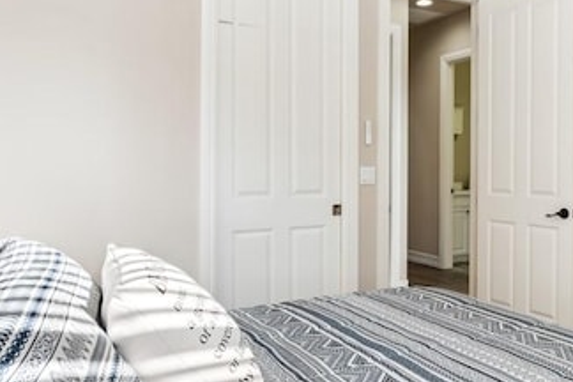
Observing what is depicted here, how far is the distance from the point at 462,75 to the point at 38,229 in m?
5.86

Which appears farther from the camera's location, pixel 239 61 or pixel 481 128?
pixel 481 128

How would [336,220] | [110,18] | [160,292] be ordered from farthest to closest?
[336,220], [110,18], [160,292]

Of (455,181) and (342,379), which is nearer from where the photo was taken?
(342,379)

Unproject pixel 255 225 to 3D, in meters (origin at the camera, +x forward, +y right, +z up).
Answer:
(3.14, -0.16, -0.18)

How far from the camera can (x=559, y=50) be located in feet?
10.1

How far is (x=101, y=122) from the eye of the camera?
2751 mm

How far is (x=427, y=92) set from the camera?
20.7 feet

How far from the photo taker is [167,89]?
2868mm

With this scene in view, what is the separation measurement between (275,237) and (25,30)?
1.55 m

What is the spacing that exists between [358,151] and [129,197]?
130cm

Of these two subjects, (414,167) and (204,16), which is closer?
(204,16)

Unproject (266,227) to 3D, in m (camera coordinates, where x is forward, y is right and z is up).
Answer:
(3.16, -0.10, -0.20)

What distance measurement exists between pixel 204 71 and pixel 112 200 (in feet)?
2.54

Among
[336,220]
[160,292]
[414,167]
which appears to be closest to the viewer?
[160,292]

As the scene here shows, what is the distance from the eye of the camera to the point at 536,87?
3.24 metres

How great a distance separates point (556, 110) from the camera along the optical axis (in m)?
3.13

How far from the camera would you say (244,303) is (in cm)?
313

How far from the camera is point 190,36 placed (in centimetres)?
291

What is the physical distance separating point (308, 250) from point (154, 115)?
112 centimetres

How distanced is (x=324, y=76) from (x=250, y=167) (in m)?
0.70

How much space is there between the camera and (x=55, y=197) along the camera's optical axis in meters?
2.68

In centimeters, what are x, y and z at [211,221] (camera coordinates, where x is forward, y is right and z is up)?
(297, -37, -15)
